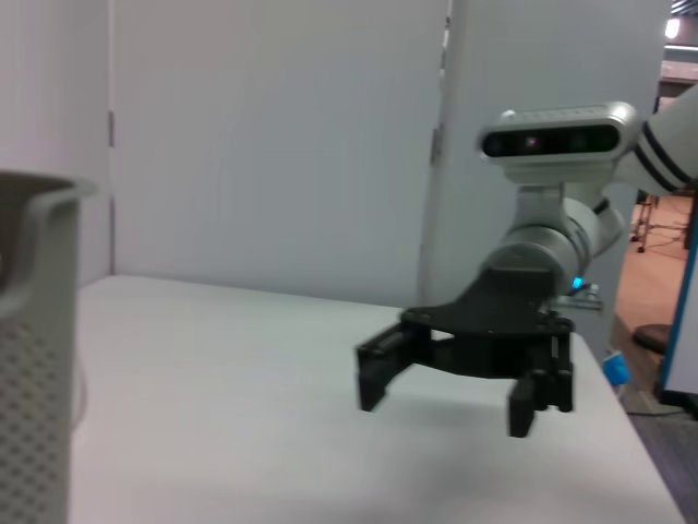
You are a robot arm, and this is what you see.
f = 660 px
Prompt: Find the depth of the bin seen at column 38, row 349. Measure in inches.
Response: about 11.3 inches

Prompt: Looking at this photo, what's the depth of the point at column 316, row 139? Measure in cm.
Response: about 81.1 centimetres

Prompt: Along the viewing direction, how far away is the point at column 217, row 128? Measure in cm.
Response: about 81.6 centimetres

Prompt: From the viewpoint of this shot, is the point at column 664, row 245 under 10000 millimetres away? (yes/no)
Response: yes

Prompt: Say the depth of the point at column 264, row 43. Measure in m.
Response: about 0.789 metres

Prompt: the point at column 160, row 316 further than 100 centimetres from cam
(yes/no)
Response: no

